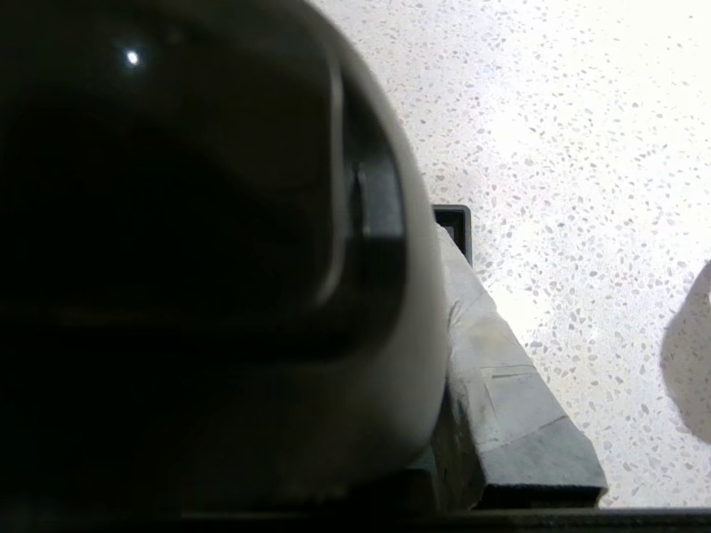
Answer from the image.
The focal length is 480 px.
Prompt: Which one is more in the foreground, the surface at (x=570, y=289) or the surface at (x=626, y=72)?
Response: the surface at (x=570, y=289)

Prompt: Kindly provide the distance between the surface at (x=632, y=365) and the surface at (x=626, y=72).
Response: roughly 19.3 cm

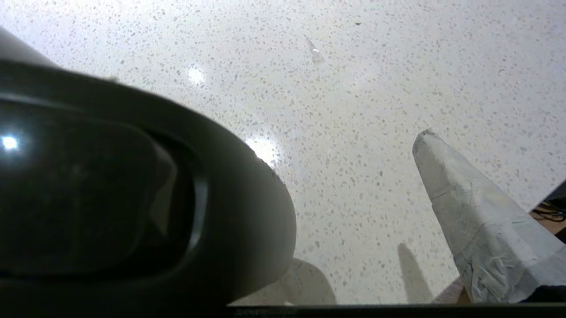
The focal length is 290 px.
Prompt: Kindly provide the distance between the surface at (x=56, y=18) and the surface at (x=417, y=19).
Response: roughly 37.1 cm

